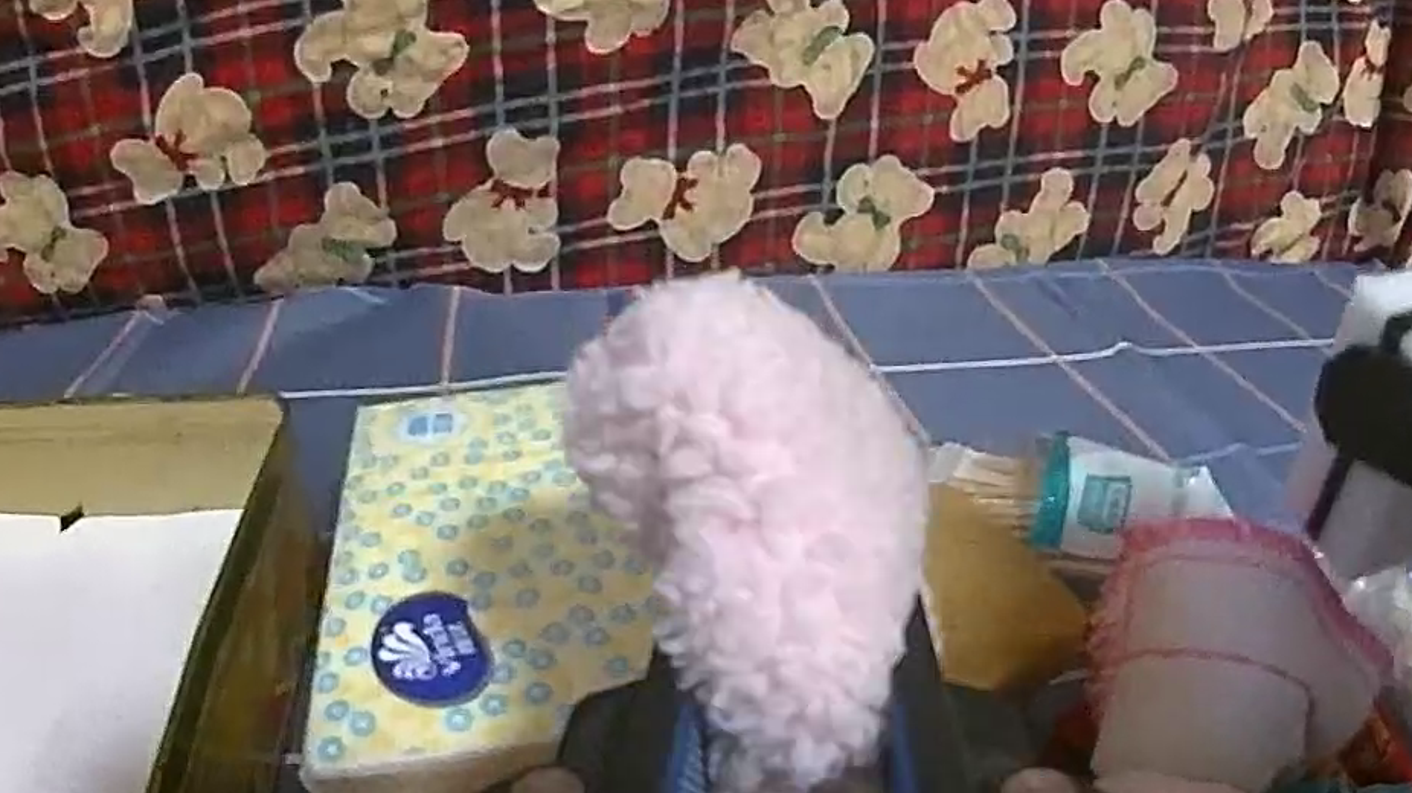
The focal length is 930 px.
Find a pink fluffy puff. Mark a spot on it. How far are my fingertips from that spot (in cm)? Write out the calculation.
Where the fingertips would meet: pixel (791, 623), depth ≈ 13.1 cm
Pink fluffy puff: pixel (764, 478), depth ≈ 9.9 cm
Forward = object depth − fingertip depth = 9.9 − 13.1 = -3.2 cm
Right of the fingertips ≈ -0.3 cm
Down from the fingertips ≈ -2.4 cm
Distance = √(forward² + right² + down²) = √((-3.2)² + (-0.3)² + (-2.4)²) = 4.0 cm
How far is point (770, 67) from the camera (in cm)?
43.3
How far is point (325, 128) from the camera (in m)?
0.369
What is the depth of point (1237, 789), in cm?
14.1
